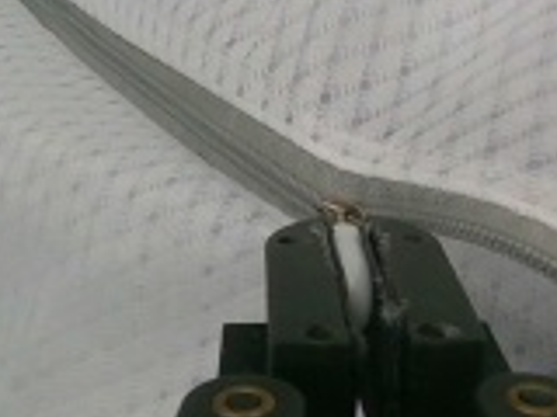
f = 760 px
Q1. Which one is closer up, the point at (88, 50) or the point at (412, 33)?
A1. Weighing the point at (88, 50) against the point at (412, 33) for camera distance, the nearer is the point at (412, 33).

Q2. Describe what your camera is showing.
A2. My dark gripper is at the bottom of the view, close to a grey zipper that runs across white textured fabric.

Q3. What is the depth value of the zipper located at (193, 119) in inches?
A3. From the lens, the zipper located at (193, 119) is about 7.0 inches away.

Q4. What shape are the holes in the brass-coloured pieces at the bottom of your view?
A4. They are round.

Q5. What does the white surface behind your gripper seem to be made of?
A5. Textured fabric.

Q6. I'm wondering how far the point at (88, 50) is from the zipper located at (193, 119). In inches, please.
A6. Straight-line distance, the zipper located at (193, 119) to the point at (88, 50): 2.0 inches.

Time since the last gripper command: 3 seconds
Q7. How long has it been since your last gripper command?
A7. 3 seconds.

